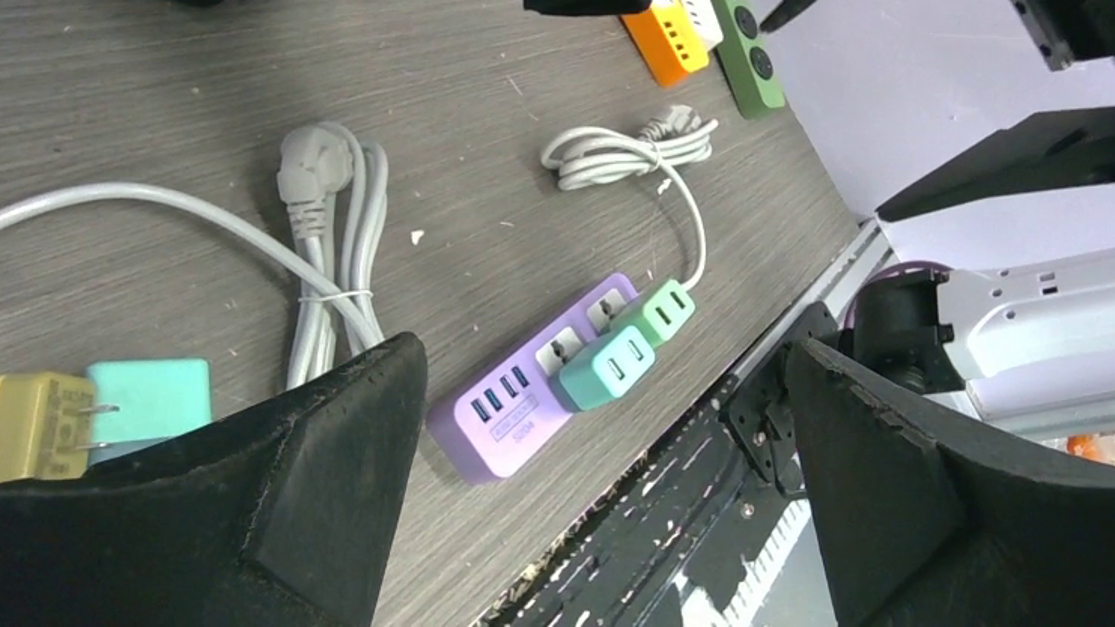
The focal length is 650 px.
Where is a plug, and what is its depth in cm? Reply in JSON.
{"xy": [661, 310], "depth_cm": 37.8}
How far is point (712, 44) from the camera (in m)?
0.621
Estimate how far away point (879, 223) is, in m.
0.783
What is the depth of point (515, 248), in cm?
42.0
